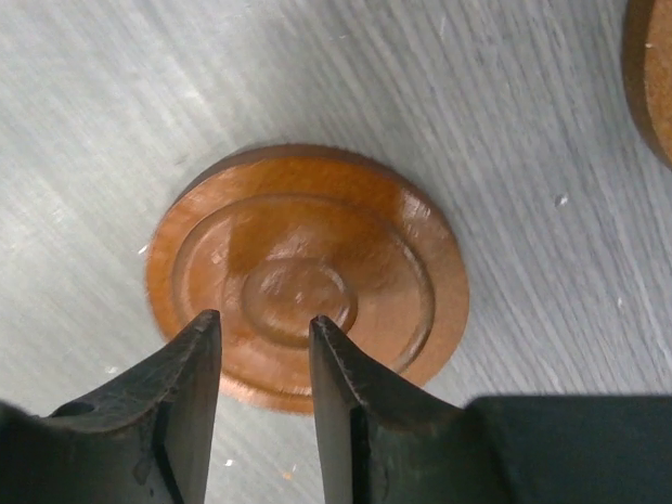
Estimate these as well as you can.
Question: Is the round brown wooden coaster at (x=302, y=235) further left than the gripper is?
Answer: No

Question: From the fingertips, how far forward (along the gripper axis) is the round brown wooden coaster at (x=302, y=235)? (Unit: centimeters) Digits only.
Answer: 1.9

